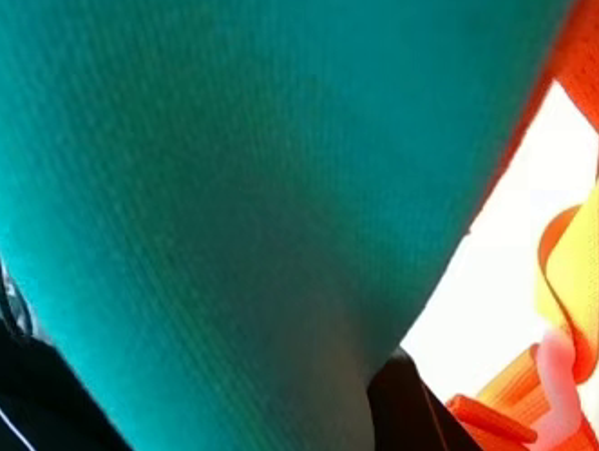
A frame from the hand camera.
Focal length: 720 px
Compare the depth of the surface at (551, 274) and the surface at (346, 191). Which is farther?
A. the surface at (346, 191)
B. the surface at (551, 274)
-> B
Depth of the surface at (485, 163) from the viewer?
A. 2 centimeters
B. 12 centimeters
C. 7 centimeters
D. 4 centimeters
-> C
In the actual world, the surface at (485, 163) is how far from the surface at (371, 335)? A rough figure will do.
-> 2 centimeters
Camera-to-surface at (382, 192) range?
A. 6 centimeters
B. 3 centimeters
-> A
